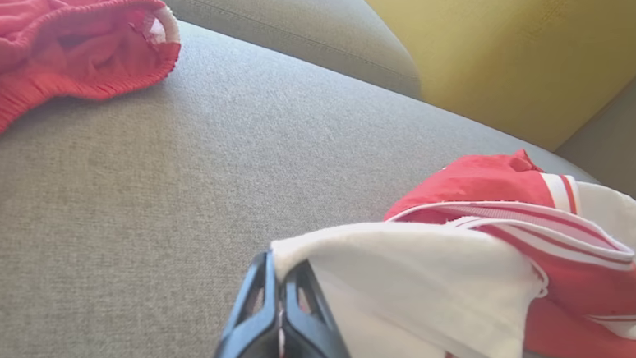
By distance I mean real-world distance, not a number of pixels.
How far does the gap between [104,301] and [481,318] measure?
13.2cm

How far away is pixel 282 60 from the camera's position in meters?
0.363

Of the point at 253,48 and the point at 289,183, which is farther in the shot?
the point at 253,48

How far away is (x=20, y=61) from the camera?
159mm

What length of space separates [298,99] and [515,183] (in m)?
0.159

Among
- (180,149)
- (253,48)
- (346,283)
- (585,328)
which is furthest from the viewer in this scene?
(253,48)

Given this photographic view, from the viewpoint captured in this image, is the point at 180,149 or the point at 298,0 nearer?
the point at 180,149

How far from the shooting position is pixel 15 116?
15.0 cm

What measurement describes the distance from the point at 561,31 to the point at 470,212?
66.4 cm

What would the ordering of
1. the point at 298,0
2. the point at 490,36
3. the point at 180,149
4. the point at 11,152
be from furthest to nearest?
1. the point at 490,36
2. the point at 298,0
3. the point at 180,149
4. the point at 11,152

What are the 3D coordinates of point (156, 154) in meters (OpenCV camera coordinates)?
(-0.076, -0.012, 0.186)

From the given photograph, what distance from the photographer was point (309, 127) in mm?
279

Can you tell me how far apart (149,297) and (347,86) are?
298 millimetres

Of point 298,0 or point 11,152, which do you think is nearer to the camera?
point 11,152

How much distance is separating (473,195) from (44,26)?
0.239m

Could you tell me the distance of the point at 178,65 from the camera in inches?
10.30

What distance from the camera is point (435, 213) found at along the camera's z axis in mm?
185

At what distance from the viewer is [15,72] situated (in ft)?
0.514

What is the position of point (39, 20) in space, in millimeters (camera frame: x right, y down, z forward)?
(-117, -68, 165)

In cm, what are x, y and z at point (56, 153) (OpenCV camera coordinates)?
(-10.8, -1.1, 15.8)

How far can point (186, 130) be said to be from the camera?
0.688 ft

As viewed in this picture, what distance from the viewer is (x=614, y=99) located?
821 millimetres

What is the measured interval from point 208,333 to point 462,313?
90mm
